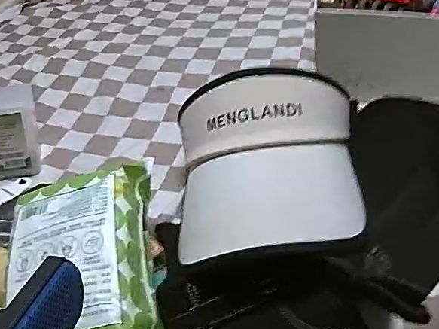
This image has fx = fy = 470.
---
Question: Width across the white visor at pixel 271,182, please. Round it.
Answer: Roughly 13 cm

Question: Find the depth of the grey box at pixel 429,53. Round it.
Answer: Roughly 50 cm

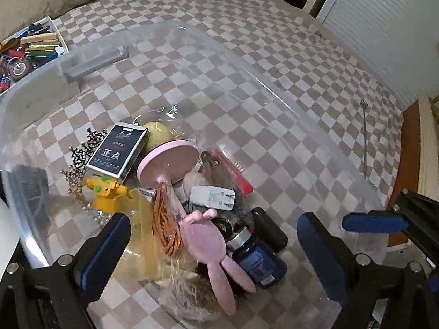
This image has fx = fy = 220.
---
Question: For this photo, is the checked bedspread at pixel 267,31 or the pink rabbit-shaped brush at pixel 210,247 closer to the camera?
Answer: The pink rabbit-shaped brush

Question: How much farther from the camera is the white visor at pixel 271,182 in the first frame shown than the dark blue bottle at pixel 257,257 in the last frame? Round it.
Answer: 8 cm

